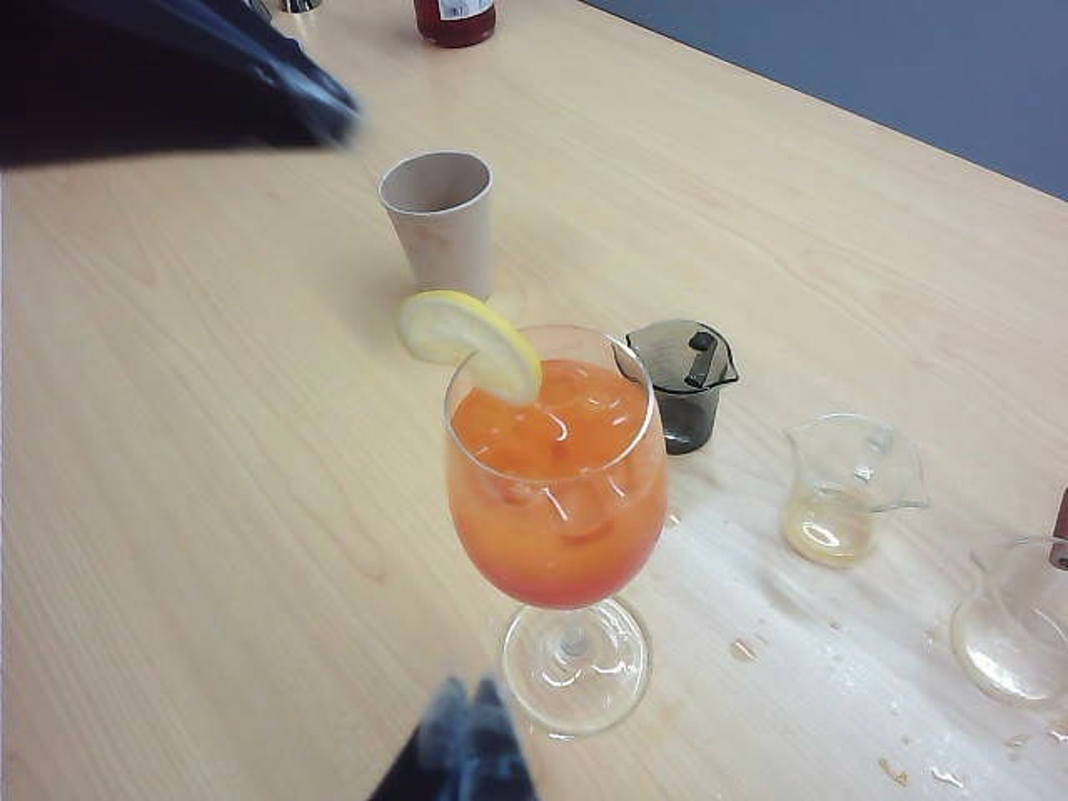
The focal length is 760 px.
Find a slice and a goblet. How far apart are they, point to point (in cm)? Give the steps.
Slice: pixel (471, 341), depth ≈ 23.5 cm
Goblet: pixel (559, 483), depth ≈ 22.1 cm
Offset in the image plane ≈ 5.0 cm
Depth offset = 23.5 - 22.1 = 1.4 cm
Total distance = sqrt(offset in the image plane^2 + depth offset^2) = sqrt(5.0^2 + 1.4^2) = 5.2 cm
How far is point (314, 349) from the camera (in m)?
0.542
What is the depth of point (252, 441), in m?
0.489
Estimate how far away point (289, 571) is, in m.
0.425
